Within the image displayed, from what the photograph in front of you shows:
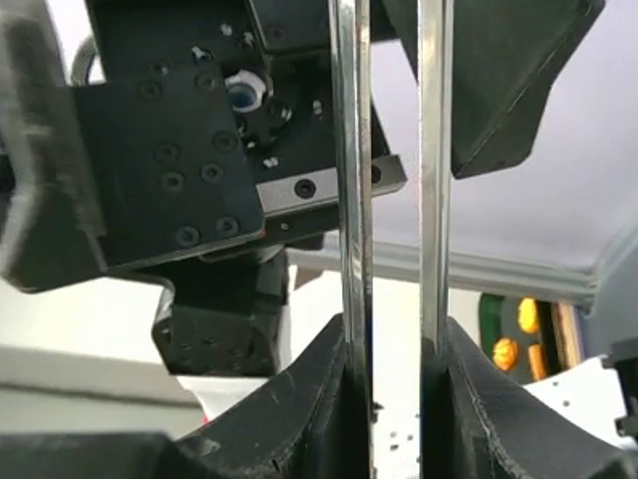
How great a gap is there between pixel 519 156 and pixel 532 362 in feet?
2.27

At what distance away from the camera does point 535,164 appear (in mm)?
640

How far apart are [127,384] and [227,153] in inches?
105.17

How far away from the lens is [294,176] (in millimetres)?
186

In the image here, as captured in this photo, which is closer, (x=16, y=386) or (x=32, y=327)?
(x=32, y=327)

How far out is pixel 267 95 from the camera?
0.19 meters

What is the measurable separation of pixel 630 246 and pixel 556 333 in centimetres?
15.5

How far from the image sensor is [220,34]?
196 mm

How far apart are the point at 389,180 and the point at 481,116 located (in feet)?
0.15

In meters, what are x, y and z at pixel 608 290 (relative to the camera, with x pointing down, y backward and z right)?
(0.061, -0.724, 0.348)

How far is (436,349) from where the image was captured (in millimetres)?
101

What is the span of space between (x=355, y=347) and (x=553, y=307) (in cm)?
75.7

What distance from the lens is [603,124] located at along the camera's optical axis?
1.933 ft

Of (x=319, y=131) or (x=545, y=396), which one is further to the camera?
(x=545, y=396)

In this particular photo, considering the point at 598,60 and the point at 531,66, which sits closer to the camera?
the point at 531,66

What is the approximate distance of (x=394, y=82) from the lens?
58.0 cm

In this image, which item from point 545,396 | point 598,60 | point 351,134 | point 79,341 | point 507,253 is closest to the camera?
point 351,134

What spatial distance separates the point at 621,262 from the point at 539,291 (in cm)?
10.6

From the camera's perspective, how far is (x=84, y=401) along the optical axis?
2741 mm

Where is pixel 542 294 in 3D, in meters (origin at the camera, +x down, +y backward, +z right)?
(0.069, -0.762, 0.279)

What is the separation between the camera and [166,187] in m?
0.16

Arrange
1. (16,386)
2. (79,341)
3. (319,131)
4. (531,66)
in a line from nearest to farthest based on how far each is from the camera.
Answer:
1. (531,66)
2. (319,131)
3. (79,341)
4. (16,386)

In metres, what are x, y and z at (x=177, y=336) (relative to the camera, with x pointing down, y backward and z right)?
(0.044, -0.298, -0.064)
